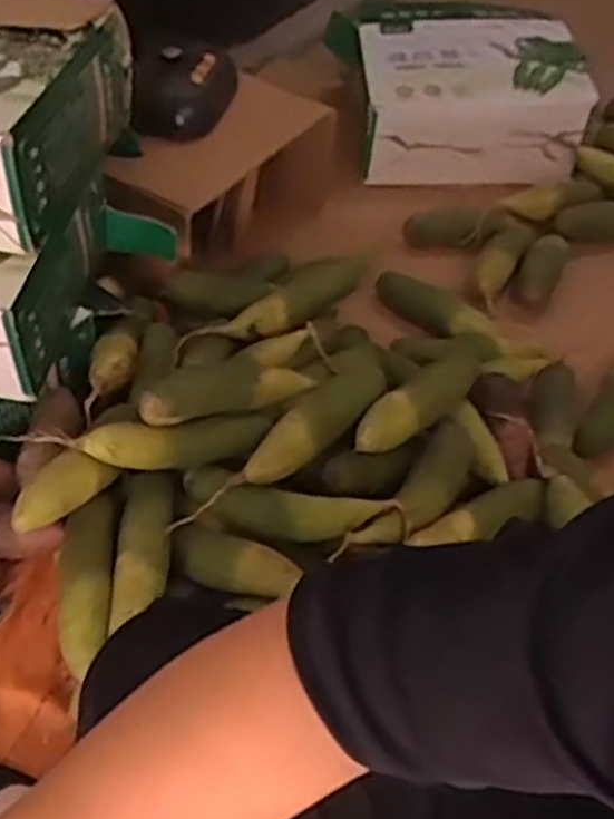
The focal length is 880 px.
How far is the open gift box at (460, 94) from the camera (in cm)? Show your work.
Endpoints: (327, 47), (580, 47)
True span ≈ 43.6 cm
Span in the image = 580 - 327 = 253 px
Depth = focal length * true span / span in the image = 880 * 43.6 / 253 = 151.7 cm
